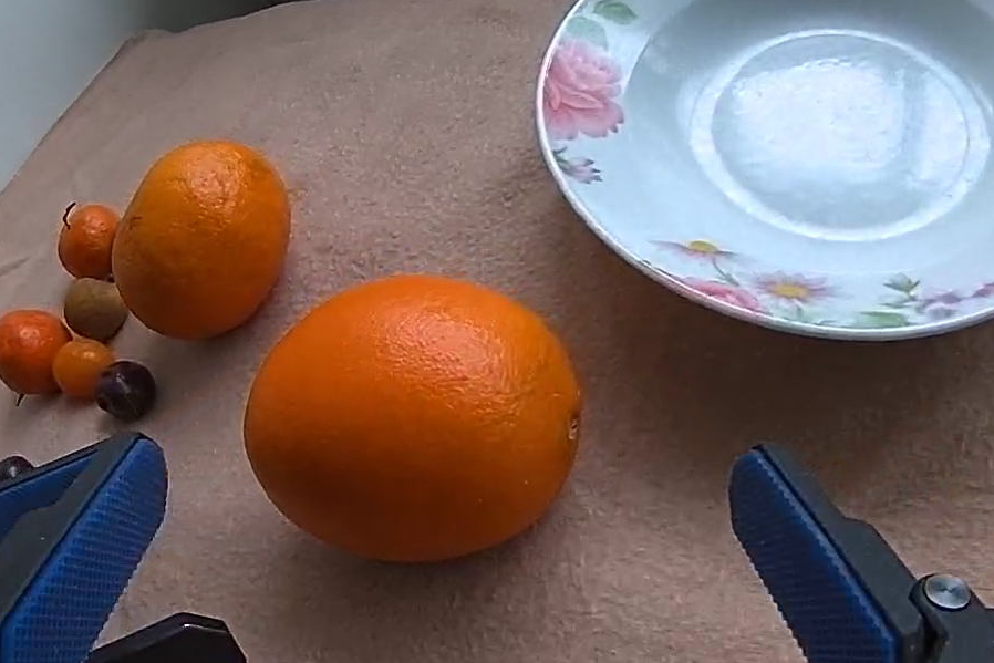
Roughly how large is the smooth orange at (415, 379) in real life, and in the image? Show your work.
Physical size ≈ 6.1 cm
Edges: (397, 560), (426, 277)
Size in the image = √((426 - 397)² + (560 - 277)²) = 284 px
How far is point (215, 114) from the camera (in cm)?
34.3
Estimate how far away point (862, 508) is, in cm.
12.0
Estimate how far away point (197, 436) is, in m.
0.215
